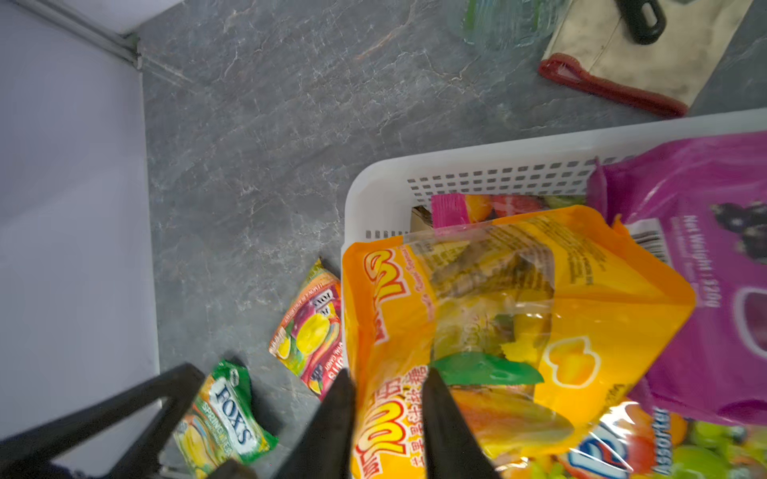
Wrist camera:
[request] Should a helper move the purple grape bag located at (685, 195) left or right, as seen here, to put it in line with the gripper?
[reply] left
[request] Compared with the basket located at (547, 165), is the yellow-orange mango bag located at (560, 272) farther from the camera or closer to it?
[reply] closer
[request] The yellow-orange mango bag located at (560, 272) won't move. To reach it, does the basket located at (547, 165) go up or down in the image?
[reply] down
